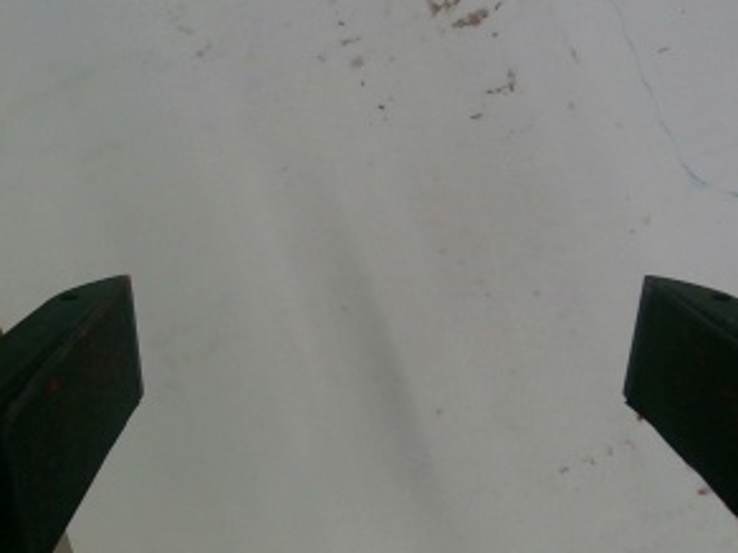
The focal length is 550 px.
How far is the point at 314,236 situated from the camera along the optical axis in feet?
0.775

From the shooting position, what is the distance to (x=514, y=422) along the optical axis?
23.8 centimetres

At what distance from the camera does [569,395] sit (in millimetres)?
240

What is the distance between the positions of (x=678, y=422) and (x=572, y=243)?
6.42 inches

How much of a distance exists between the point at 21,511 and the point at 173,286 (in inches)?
7.11

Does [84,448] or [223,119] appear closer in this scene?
[84,448]

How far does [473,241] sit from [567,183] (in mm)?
48

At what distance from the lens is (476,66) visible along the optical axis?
0.244 metres

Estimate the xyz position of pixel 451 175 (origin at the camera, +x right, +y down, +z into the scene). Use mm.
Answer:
(35, -44, 241)

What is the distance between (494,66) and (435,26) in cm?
3.1

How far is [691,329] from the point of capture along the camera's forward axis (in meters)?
0.084

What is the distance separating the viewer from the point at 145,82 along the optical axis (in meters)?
0.235

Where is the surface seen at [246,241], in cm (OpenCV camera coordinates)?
(-5.3, -1.5, 23.4)

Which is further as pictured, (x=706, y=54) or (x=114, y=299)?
(x=706, y=54)

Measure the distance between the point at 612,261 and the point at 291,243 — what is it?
0.454ft

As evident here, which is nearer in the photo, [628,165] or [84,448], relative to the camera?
[84,448]

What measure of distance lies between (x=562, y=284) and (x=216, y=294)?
149 millimetres

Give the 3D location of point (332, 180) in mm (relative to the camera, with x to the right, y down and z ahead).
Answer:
(-16, -42, 238)

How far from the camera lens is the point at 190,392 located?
0.230m

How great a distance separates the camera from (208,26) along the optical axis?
0.778 ft

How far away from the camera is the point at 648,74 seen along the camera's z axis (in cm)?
24.8
